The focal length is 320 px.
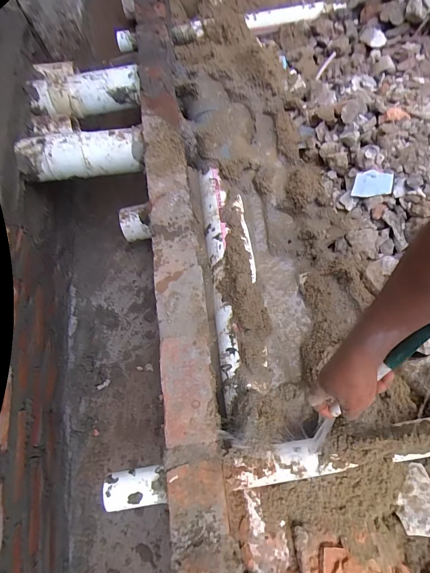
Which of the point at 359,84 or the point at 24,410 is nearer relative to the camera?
the point at 24,410

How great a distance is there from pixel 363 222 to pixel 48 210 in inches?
35.82

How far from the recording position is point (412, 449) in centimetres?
52.8

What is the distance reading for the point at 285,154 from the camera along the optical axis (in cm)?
84.6

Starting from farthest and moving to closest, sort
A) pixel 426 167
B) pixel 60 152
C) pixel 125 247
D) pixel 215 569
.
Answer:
pixel 125 247
pixel 60 152
pixel 426 167
pixel 215 569

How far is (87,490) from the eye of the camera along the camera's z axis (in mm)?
898

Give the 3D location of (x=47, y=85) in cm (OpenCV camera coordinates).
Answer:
(-48.2, -57.8, 92.3)

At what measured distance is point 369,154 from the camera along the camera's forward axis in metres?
0.71

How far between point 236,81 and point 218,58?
8.6cm

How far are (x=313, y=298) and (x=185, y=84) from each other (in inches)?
27.62

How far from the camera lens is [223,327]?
70.6 cm

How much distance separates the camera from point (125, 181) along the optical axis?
3.906ft

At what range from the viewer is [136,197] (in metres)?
1.23

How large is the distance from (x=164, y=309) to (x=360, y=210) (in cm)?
49.4

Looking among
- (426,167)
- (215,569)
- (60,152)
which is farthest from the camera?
(60,152)

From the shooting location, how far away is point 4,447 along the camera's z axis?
2.174ft

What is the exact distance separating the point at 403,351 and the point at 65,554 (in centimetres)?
98.6

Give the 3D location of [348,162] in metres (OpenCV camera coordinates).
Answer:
(0.319, -0.296, 0.769)

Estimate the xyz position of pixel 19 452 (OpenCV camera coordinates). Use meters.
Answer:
(-0.433, 0.366, 0.710)

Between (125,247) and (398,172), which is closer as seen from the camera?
(398,172)

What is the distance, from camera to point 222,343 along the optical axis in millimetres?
702

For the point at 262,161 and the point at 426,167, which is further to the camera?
the point at 262,161

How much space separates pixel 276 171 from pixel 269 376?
0.52 meters
